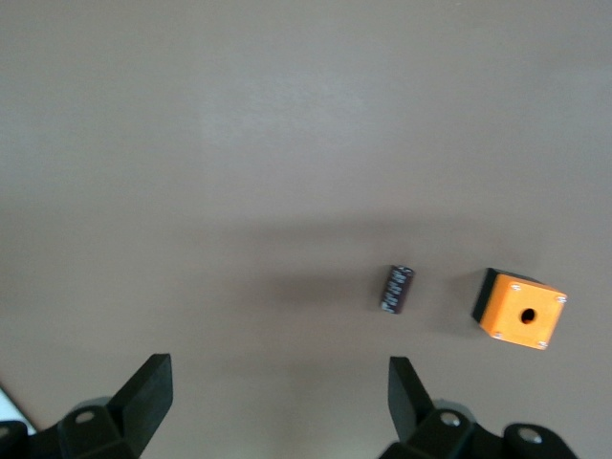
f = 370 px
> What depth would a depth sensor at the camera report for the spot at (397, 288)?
About 48.9 centimetres
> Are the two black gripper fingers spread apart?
Yes, they are apart
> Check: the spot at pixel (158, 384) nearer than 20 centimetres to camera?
Yes
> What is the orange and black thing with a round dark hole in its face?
A small box
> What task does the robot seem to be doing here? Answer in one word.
Picking
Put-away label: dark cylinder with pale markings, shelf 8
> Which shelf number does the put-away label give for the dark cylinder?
The label gives shelf 8.
